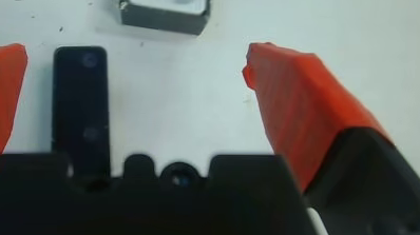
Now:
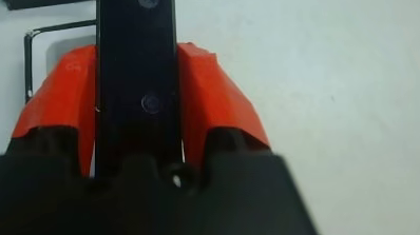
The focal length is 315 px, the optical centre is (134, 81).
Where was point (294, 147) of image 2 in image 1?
[303, 2]
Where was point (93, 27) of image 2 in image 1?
out of view
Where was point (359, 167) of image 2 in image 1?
[341, 26]
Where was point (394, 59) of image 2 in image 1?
out of view
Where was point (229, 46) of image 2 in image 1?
out of view
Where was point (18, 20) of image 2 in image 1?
out of view
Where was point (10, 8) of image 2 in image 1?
out of view
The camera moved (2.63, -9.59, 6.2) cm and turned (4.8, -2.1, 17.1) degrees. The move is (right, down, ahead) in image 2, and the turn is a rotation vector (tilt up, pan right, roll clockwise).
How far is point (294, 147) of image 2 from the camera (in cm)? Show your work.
Same point in image 1: (303, 2)
Lens distortion: small
Without the rotation = (303, 2) rotated by (-4.8, 2.1, -17.1) degrees = (287, -19)
Parallax in y = -19 - 147 = -166 px
Pixels from centre = -19 - 81 = -100 px
Depth = (focal length × move down - pixels from centre × move ahead) / parallax = (315 × (-9.59) - (-100) × 6.2) / (-166) = (-3020.85 - (-620)) / (-166) = -2400.85 / (-166) = 14.5 cm
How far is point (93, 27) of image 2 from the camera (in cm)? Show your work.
Same point in image 1: out of view, so can't triangulate
Estimated depth ≈ 15.0 cm
